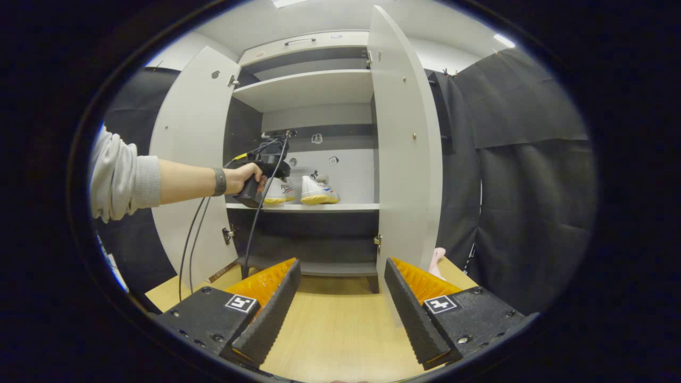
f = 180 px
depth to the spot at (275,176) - 425 millimeters
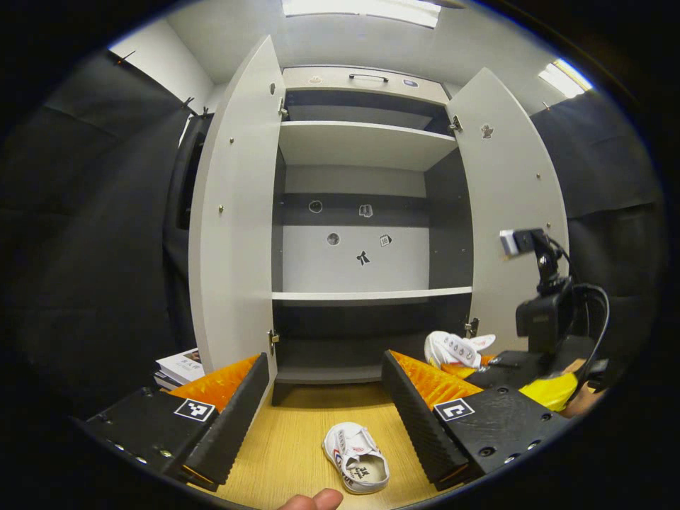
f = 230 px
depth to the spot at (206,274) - 194 millimeters
